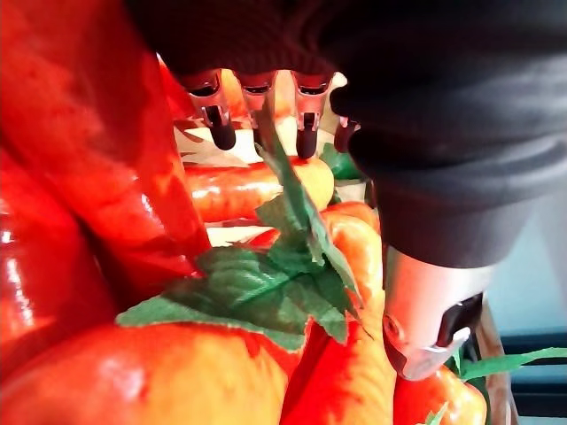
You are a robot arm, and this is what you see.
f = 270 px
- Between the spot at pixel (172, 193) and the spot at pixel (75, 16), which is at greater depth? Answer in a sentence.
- Of the spot at pixel (172, 193) and the spot at pixel (75, 16), the more distant from the viewpoint is the spot at pixel (172, 193).
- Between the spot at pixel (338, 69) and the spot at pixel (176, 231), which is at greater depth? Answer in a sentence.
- Of the spot at pixel (338, 69) and the spot at pixel (176, 231), the more distant from the viewpoint is the spot at pixel (176, 231).
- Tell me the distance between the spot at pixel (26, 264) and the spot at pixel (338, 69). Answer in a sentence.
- The direct distance between the spot at pixel (26, 264) and the spot at pixel (338, 69) works out to 0.105m.
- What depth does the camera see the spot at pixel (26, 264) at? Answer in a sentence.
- Measured from the camera, the spot at pixel (26, 264) is 0.081m away.
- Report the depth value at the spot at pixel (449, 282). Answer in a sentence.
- The spot at pixel (449, 282) sits 0.073m from the camera.
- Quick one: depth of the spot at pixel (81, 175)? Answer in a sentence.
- From the viewpoint of this photo, the spot at pixel (81, 175) is 0.085m away.
